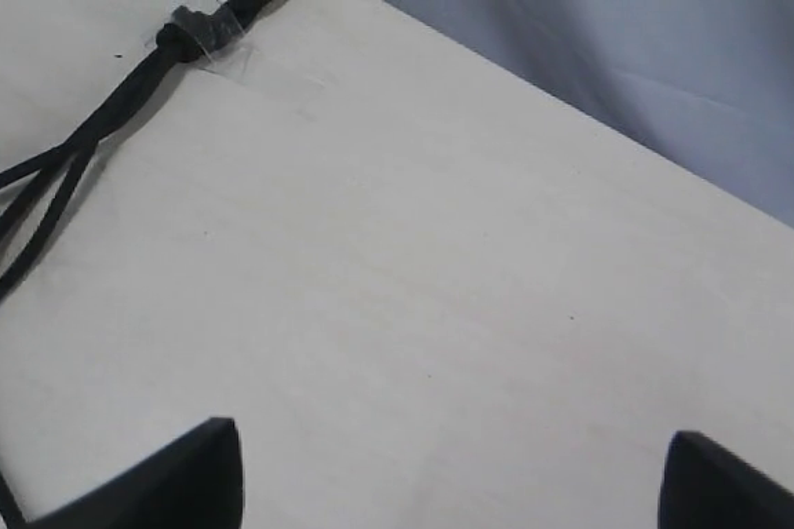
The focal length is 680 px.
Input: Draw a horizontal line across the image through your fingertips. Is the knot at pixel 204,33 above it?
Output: yep
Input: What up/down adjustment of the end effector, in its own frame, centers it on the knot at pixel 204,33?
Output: up 8.1 centimetres
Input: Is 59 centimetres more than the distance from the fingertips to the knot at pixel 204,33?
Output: yep
